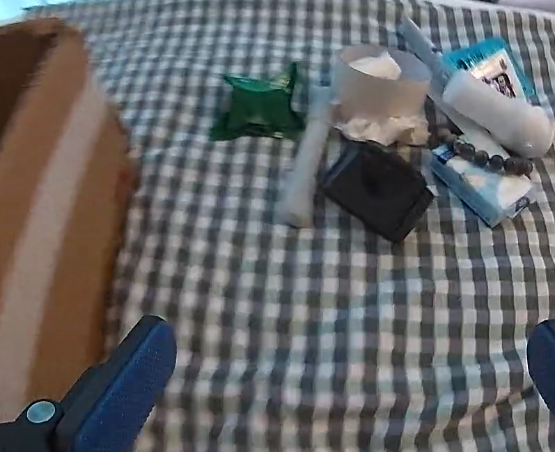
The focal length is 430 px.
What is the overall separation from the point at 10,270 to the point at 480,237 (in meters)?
0.290

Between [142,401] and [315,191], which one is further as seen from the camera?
[315,191]

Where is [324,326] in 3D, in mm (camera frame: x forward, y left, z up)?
(265, -28, -63)

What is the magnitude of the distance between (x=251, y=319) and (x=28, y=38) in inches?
9.11

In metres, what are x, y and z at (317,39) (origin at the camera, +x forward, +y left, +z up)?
(0.393, -0.036, 0.183)

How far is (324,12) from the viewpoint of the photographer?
397 mm

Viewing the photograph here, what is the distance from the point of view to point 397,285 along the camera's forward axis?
273mm

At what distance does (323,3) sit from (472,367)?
1.193 ft

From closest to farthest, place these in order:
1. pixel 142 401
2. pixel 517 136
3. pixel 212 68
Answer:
pixel 142 401 → pixel 517 136 → pixel 212 68

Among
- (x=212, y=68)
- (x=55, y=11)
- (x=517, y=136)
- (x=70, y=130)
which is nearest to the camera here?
(x=70, y=130)

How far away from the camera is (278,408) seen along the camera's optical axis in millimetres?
237

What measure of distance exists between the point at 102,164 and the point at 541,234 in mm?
314

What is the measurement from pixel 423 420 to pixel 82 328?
20.7cm

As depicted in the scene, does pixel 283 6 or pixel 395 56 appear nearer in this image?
pixel 395 56

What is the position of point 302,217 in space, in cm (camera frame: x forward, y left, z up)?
(30.5, -1.8, 0.6)

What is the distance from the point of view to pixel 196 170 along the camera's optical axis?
1.100 ft

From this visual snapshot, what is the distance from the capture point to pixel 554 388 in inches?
3.09

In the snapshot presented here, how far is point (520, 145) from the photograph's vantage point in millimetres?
301

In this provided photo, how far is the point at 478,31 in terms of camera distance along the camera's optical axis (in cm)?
36.9

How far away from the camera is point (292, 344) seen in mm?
261

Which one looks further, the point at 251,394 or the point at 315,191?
the point at 315,191

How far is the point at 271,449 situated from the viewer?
22.7 centimetres

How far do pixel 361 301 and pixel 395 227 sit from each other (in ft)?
0.178
